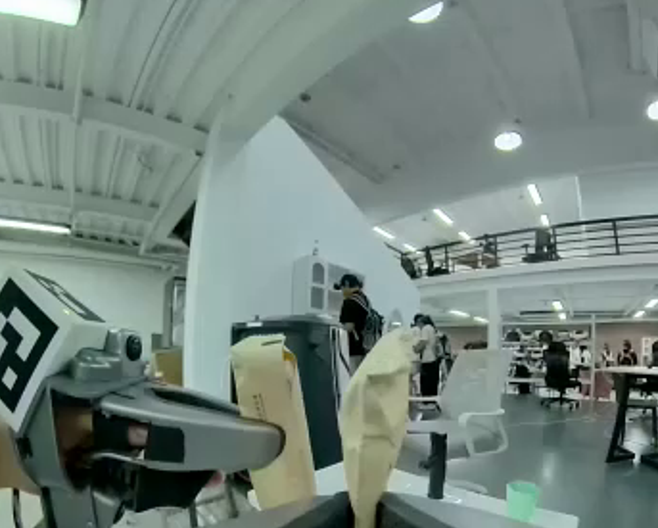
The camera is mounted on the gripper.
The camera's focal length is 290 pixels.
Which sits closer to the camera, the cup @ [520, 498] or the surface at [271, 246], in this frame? the cup @ [520, 498]
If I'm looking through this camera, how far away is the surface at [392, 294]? 448 cm
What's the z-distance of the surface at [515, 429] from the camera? 263 cm
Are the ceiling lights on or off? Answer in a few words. They are on
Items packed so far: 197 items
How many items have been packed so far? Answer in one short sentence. So far, 197 items have been packed.
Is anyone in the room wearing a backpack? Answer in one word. Yes
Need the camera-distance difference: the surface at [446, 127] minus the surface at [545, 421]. 302 cm
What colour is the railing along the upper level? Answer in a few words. Black
